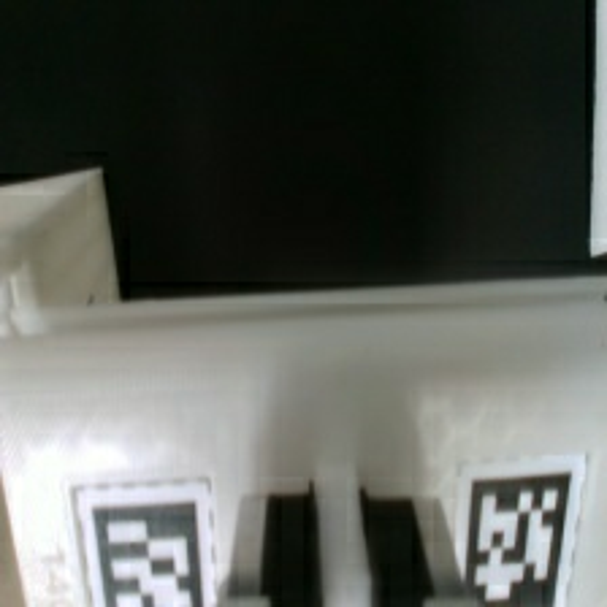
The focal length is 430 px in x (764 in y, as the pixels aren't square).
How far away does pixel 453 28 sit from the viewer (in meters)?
0.135

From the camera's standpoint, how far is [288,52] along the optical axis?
13.3cm

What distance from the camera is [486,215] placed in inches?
5.78

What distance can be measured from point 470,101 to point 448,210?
2.1cm

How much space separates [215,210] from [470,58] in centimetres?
8.6

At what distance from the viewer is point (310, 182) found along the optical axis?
0.140 m

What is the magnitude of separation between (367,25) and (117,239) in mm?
88

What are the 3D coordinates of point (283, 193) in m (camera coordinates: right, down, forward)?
(-0.008, -0.019, 0.140)

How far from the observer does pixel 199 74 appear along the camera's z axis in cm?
13.2

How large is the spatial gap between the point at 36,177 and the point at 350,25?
10.1 centimetres

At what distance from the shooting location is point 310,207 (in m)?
0.142

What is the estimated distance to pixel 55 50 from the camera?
127 mm

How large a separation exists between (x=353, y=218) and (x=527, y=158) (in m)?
0.059

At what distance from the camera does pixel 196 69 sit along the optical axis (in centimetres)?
13.2

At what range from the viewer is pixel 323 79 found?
0.443ft

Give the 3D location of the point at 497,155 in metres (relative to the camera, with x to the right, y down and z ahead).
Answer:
(0.063, -0.027, 0.143)

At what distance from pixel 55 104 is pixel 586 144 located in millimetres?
171

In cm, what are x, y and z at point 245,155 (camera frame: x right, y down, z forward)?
(-2.0, -2.6, 13.7)
